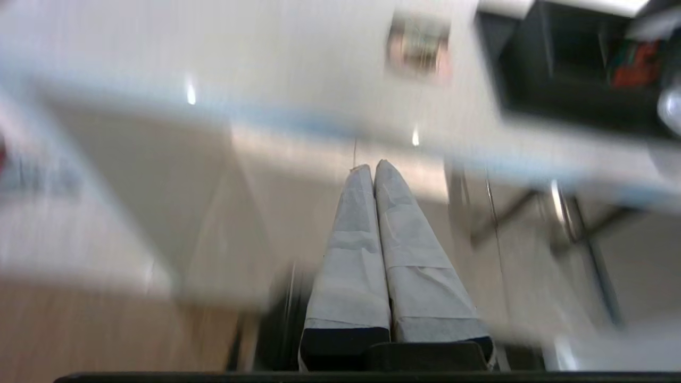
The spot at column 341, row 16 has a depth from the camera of 48.7 cm.
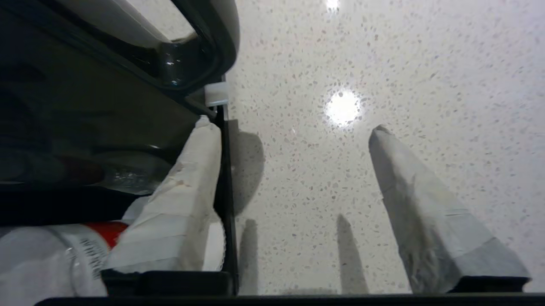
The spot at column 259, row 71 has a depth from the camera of 26.4 cm.
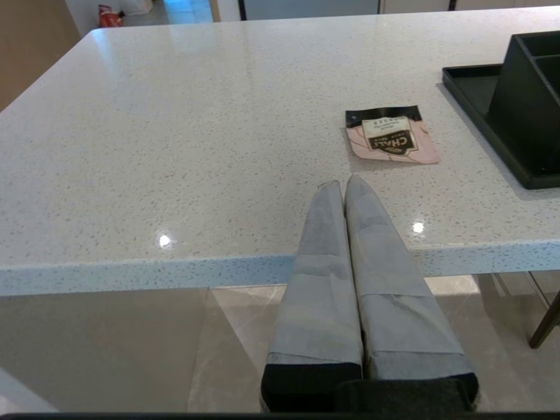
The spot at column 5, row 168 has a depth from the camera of 43.8 cm.
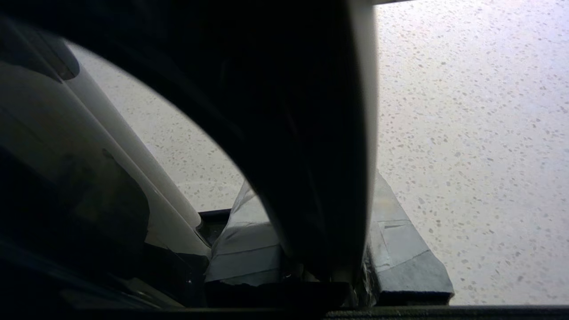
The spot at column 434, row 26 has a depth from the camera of 35.8 cm.
